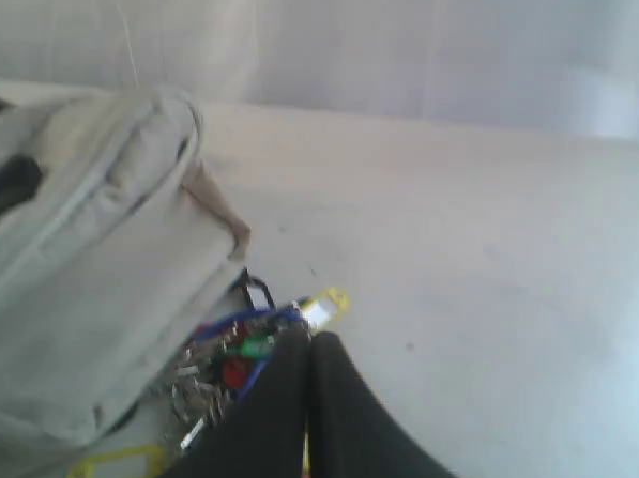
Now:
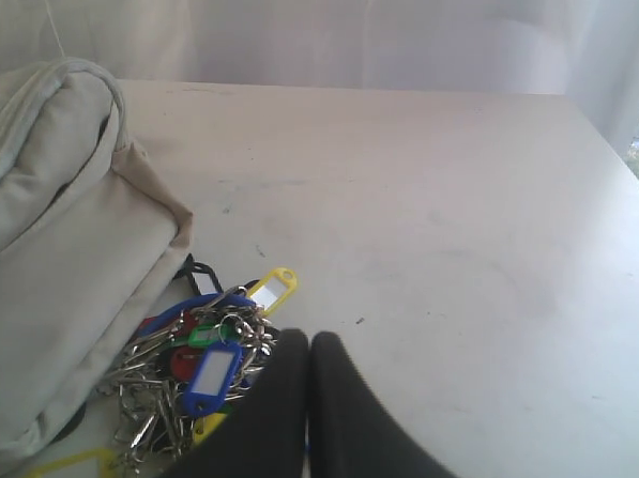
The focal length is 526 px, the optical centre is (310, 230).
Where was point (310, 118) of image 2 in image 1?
[368, 146]
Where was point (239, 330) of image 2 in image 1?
hidden
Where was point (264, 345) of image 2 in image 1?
hidden
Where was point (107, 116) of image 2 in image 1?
[187, 137]
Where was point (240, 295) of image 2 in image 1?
[293, 312]
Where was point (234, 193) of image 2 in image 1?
[290, 213]
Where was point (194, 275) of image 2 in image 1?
[248, 289]
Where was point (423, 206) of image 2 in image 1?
[474, 243]
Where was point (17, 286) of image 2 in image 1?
[90, 285]
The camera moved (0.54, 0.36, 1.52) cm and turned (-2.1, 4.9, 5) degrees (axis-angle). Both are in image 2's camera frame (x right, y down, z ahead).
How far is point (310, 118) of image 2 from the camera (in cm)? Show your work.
In image 1: (368, 146)
Lens distortion: small
Corrected for the turn = (368, 146) rotated by (2.1, -4.9, -5) degrees = (315, 124)
Parallax in y = 124 - 118 = 6 px, too small to triangulate
Depth by eye ≈ 62.5 cm
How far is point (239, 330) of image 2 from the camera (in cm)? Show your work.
In image 1: hidden, so can't triangulate
Depth by eye ≈ 31.0 cm
